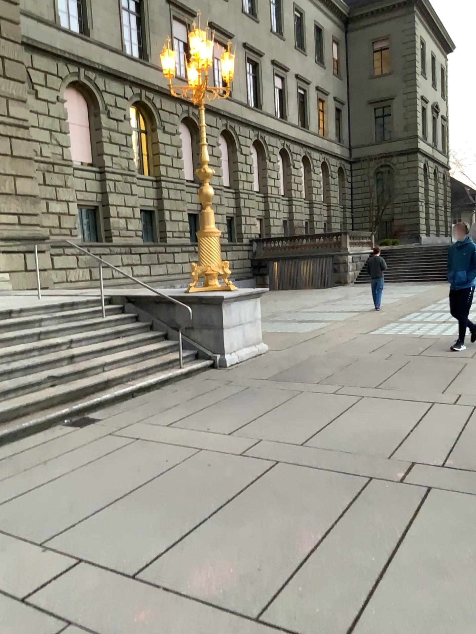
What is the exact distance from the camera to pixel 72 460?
4402mm

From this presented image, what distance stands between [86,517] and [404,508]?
201 centimetres

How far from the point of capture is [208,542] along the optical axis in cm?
300

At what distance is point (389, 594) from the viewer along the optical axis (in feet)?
8.05

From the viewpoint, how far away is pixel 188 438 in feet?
15.7

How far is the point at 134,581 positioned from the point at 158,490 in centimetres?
108

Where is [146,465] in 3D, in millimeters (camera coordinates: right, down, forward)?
(-726, 1246, 4211)

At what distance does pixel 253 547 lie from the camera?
2924 mm

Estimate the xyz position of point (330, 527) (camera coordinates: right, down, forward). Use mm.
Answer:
(543, 1273, 3078)

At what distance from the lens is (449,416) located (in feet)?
16.1

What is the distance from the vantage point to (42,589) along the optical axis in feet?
8.72

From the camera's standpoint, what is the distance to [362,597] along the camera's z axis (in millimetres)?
2449

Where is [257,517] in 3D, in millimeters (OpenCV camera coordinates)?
(129, 1287, 3260)

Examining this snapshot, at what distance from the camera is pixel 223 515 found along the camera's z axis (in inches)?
130
